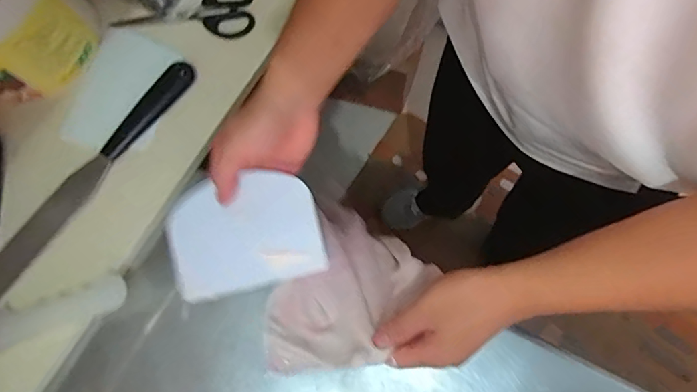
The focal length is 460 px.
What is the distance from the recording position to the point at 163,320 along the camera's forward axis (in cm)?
43.0

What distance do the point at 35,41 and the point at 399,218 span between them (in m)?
0.937

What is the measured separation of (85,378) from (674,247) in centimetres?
47.6

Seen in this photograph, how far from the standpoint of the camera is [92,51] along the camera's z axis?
463 mm

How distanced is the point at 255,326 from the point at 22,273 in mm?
215

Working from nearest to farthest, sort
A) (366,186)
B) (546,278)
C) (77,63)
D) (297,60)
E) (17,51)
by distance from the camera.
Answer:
1. (546,278)
2. (297,60)
3. (17,51)
4. (77,63)
5. (366,186)

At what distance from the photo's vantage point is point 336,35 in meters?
0.351

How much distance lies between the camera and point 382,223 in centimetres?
122.0

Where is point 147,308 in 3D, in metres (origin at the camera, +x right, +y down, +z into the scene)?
(-0.186, 0.104, 0.428)

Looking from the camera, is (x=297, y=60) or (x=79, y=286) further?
(x=79, y=286)

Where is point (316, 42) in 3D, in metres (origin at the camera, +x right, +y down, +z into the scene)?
(-0.024, -0.117, 0.346)

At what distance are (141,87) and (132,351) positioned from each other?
25.1cm

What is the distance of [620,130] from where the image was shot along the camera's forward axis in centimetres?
30.2

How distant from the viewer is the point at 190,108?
1.491 feet

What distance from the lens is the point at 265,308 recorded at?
43.0cm

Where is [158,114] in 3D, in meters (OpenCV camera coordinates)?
(-0.186, -0.080, 0.448)

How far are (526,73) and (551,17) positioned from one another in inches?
2.31

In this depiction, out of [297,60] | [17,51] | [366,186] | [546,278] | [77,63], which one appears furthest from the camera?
[366,186]

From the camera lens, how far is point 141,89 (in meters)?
0.451

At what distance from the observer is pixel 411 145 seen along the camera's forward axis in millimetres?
1302

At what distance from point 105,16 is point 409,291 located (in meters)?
0.412

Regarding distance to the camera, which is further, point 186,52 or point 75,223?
point 186,52

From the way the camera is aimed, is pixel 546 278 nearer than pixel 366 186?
Yes
